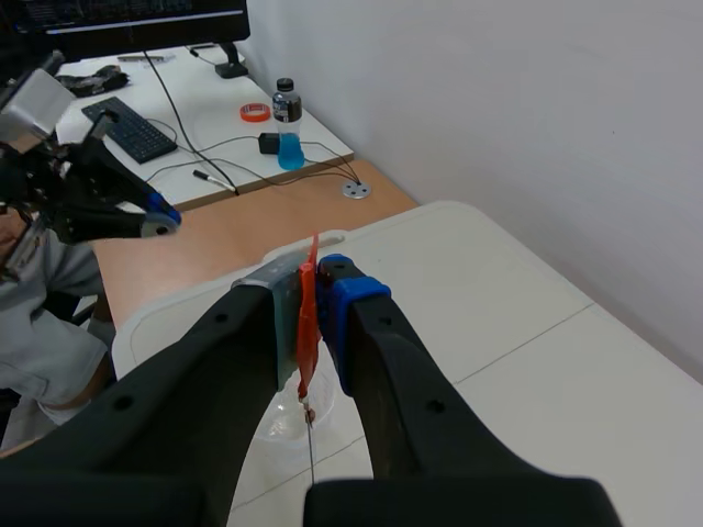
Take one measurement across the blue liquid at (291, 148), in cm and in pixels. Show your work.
Actual size ~ 9.0 cm
Edge pixels: (291, 134), (291, 169)
Size in the image = 169 - 134 = 35 px
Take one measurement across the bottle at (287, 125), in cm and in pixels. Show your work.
Actual size ~ 22.7 cm
Edge pixels: (286, 78), (289, 169)
Size in the image = sqrt((289 - 286)**2 + (169 - 78)**2) = 91 px
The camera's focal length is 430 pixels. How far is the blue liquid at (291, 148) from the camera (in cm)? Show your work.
Depth = focal length * actual size / size in the image = 430 * 9.0 / 35 = 110.6 cm
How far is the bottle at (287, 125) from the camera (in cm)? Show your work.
Depth = focal length * actual size / size in the image = 430 * 22.7 / 91 = 107.3 cm
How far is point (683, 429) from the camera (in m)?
0.45
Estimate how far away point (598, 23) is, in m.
0.56
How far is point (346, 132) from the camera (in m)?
1.22
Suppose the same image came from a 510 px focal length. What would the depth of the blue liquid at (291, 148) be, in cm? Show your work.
Depth = focal length * actual size / size in the image = 510 * 9.0 / 35 = 131.1 cm
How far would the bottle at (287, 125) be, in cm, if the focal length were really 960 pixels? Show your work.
Depth = focal length * actual size / size in the image = 960 * 22.7 / 91 = 239.5 cm
